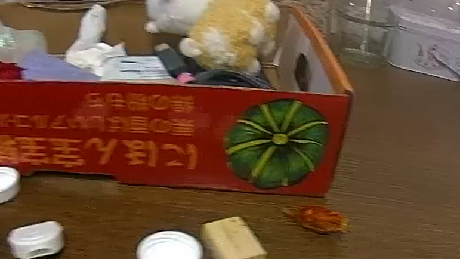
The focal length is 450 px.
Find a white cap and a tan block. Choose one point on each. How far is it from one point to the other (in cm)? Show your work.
White cap: pixel (170, 257), depth ≈ 21.4 cm
Tan block: pixel (234, 247), depth ≈ 21.6 cm
Offset in the image plane ≈ 3.2 cm
Depth offset = 21.6 - 21.4 = 0.2 cm
Distance = sqrt(offset in the image plane^2 + depth offset^2) = sqrt(3.2^2 + 0.2^2) = 3.2 cm
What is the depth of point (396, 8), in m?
0.478
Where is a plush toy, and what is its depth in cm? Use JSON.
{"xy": [225, 20], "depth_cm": 31.8}
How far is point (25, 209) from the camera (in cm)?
26.1
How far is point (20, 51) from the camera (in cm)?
38.7
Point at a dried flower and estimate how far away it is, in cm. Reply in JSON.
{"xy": [318, 220], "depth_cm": 23.4}
